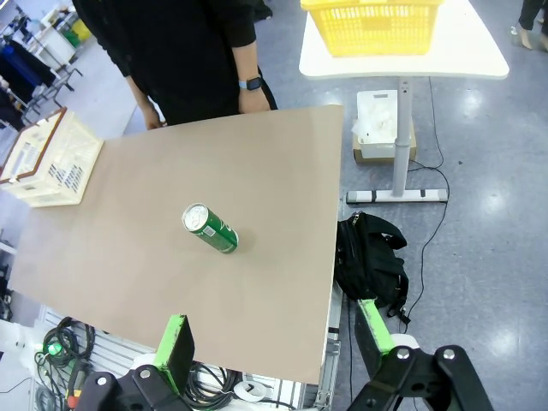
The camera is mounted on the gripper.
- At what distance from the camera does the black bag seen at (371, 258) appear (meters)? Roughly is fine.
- It's about 1.05 meters away.
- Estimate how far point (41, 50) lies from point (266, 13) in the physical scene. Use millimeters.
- Estimated: 4730 millimeters.
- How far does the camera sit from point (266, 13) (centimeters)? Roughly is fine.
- Around 259 centimeters.
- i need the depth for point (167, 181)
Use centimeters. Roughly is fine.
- Its depth is about 77 centimeters.
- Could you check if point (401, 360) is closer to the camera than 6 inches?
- yes
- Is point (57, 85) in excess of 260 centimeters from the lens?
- yes
